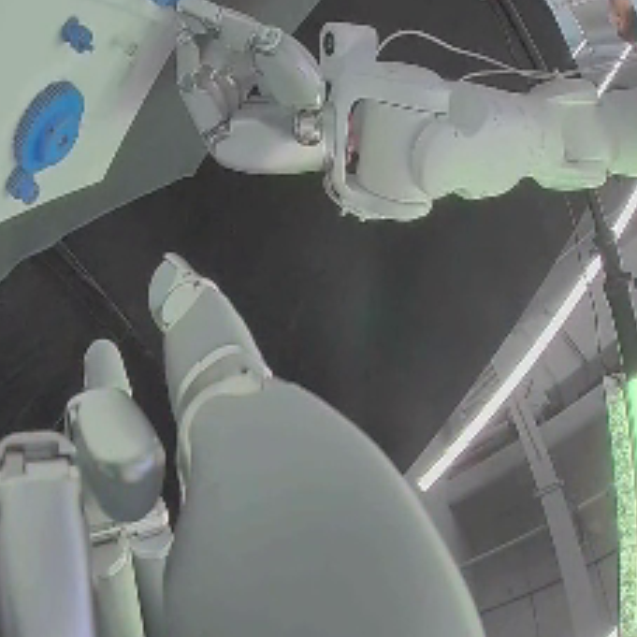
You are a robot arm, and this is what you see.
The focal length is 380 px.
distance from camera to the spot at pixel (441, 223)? 1.27m.
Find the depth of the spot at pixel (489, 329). 1.40m.
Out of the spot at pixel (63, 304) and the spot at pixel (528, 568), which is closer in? The spot at pixel (63, 304).
